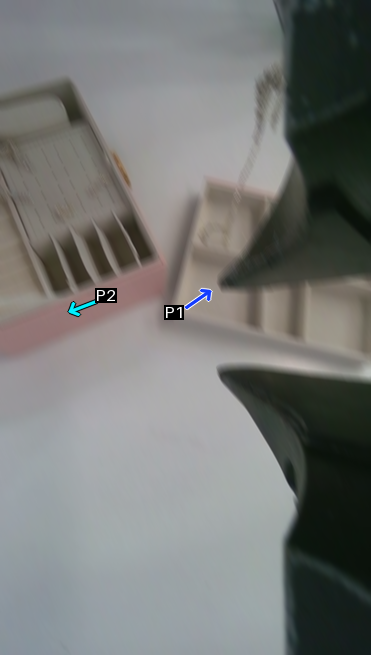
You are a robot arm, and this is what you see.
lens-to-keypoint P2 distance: 300 millimetres
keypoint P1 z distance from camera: 372 millimetres
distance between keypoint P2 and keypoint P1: 151 millimetres
